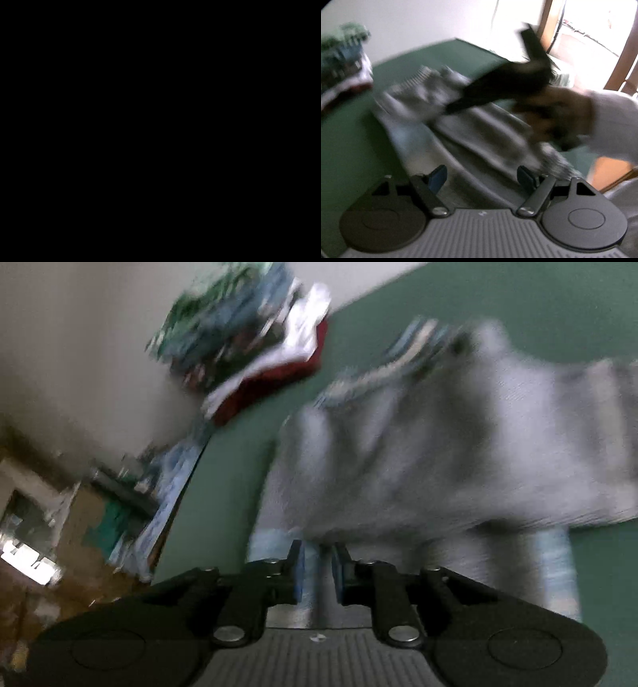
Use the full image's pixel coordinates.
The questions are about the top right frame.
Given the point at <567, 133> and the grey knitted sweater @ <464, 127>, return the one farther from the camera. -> The grey knitted sweater @ <464, 127>
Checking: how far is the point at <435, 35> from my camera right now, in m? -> 0.567 meters
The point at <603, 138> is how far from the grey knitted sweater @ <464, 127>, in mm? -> 236 millimeters
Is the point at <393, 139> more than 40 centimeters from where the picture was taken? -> No
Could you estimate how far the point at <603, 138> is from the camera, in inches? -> 6.2 inches
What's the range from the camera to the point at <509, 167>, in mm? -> 231 millimeters
